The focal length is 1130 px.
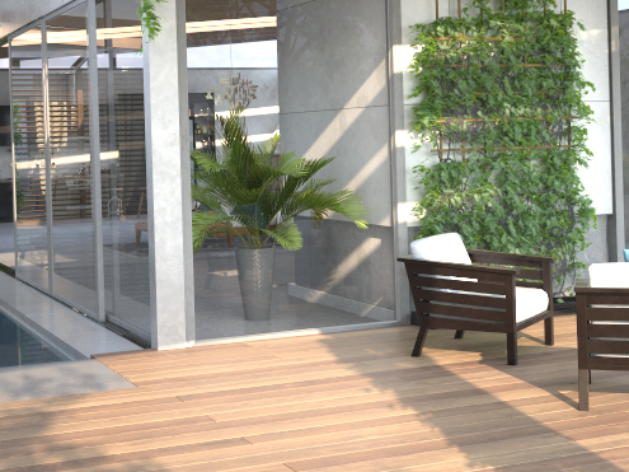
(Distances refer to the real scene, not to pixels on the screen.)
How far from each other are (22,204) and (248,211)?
188 inches

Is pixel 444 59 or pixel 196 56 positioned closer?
pixel 196 56

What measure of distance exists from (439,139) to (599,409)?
326 cm

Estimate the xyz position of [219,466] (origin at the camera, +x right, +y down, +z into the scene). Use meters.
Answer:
(-0.43, 1.02, 5.10)

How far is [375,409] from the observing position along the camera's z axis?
6.11m

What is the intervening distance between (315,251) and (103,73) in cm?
239

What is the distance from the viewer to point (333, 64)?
8393 millimetres

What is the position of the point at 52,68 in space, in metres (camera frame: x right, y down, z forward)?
(-2.48, -1.59, 10.47)

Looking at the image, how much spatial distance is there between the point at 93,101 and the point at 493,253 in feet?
11.6

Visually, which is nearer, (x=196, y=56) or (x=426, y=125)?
(x=196, y=56)

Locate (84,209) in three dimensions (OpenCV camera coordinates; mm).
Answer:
(-1982, -228, 9623)

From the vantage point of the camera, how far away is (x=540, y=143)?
356 inches

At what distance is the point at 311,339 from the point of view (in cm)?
823

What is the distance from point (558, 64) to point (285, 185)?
99.0 inches

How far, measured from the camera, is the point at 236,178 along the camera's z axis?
8.12 metres

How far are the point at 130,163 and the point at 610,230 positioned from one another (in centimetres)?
407

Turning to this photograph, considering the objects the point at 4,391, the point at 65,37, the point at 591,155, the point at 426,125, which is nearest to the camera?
the point at 4,391

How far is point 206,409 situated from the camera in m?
6.16

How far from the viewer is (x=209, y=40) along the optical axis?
7.95 m

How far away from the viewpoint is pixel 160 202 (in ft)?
25.7

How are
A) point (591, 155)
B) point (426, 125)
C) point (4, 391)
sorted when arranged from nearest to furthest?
point (4, 391) < point (426, 125) < point (591, 155)

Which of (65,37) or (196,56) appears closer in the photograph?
(196,56)

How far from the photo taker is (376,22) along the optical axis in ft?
28.0
